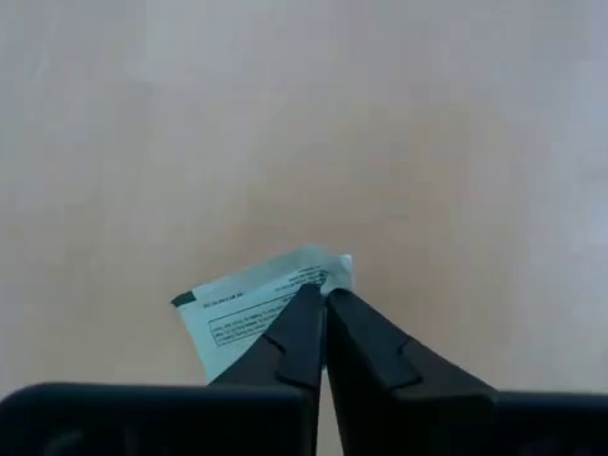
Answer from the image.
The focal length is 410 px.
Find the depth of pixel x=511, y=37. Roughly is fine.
15 cm

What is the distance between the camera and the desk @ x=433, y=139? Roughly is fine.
14 cm

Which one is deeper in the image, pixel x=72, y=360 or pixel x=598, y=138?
pixel x=598, y=138

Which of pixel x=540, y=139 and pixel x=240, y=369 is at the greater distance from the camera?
pixel x=540, y=139

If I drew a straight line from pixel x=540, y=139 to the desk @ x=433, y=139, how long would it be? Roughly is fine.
4 cm

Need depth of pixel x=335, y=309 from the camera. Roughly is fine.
9 cm

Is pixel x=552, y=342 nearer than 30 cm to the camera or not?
yes

